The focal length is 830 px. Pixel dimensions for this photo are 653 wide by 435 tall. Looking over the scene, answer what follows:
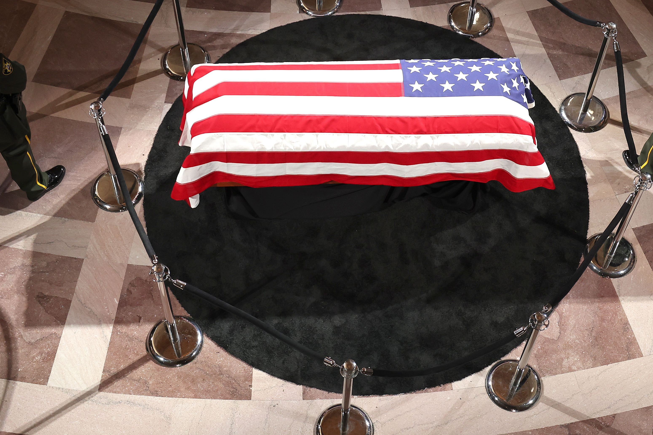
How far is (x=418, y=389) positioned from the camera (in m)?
4.62

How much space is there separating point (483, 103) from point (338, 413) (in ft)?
6.23

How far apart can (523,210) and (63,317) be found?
2.86 metres

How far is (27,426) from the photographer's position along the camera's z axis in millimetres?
4548

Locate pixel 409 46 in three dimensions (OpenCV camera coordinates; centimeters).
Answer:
(61, -124, 594)

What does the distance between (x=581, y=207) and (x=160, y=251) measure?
2656 mm

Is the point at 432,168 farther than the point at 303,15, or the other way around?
the point at 303,15

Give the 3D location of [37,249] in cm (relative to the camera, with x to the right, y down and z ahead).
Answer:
(-175, 19, 515)

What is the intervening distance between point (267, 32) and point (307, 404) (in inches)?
111

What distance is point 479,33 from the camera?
601 cm

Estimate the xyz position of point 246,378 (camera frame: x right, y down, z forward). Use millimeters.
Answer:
(-442, 898, 4700)

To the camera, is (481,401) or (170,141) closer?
(481,401)

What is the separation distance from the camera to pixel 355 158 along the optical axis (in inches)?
180

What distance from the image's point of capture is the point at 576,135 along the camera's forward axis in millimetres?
5563

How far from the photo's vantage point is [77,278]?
504 centimetres

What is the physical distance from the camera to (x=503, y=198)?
5229 millimetres

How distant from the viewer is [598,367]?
4.67 meters

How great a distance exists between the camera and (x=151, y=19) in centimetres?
512

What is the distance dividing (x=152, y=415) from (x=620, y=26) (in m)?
4.29

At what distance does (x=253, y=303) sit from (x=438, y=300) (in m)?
1.08

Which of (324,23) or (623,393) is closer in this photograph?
(623,393)
